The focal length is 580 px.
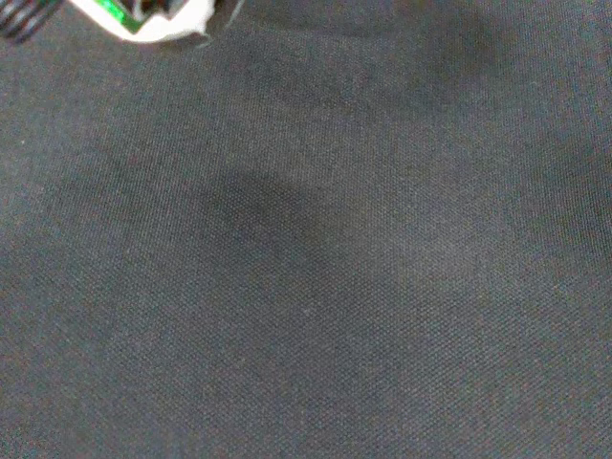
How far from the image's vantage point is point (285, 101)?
0.15 meters

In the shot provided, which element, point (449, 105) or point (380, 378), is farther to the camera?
point (449, 105)

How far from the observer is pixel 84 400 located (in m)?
0.12

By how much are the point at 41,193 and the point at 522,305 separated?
113mm

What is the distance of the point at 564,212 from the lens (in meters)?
0.14

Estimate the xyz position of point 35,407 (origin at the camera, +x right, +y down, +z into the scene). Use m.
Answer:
(-0.055, 0.036, 0.118)

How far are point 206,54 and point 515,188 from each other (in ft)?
0.29

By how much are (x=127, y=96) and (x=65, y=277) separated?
5.0cm

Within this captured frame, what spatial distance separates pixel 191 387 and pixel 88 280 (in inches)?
1.32

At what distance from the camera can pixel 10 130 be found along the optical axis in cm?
14.4

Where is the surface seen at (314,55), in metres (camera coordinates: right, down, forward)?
(0.001, -0.047, 0.158)

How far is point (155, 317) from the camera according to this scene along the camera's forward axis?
0.415ft

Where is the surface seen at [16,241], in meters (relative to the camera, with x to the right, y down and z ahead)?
(-0.066, 0.002, 0.132)

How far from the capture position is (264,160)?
0.14 metres

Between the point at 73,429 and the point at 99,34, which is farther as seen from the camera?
the point at 99,34

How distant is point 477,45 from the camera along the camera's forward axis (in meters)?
0.16

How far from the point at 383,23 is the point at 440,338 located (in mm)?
90

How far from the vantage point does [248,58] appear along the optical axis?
157 millimetres

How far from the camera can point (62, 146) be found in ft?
0.47

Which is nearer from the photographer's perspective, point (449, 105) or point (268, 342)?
point (268, 342)

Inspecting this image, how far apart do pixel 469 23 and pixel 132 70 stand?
0.306 ft
